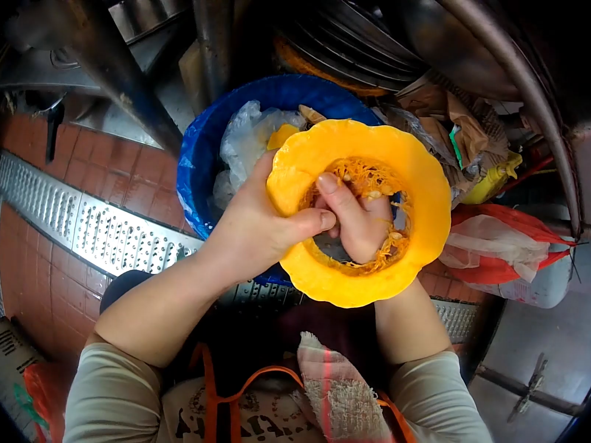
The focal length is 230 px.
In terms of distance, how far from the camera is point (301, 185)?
179 mm

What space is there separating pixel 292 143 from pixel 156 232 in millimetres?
555

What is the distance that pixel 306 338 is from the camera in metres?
0.231

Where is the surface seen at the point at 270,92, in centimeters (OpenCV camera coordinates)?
(-3.9, -19.9, 30.9)

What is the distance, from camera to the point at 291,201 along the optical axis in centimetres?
18.3

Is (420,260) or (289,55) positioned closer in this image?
(420,260)

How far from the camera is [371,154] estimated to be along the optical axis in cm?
16.0

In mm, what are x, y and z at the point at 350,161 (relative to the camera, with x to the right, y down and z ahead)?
(44, -48, 174)

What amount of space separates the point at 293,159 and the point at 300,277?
0.325 feet

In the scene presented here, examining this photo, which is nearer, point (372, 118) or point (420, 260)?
point (420, 260)

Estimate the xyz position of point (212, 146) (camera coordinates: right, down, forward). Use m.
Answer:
(-0.115, -0.103, 0.289)

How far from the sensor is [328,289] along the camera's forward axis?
7.44 inches

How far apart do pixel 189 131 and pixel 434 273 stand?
35.43 inches

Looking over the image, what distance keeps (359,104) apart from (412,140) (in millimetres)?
199

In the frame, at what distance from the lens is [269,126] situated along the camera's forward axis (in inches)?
12.56

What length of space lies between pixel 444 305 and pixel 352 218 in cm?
94.3

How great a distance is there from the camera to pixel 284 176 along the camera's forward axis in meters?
0.179

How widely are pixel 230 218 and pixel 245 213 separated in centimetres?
1.3

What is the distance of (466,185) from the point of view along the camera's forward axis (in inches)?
13.74

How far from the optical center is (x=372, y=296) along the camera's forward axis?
18.0 centimetres
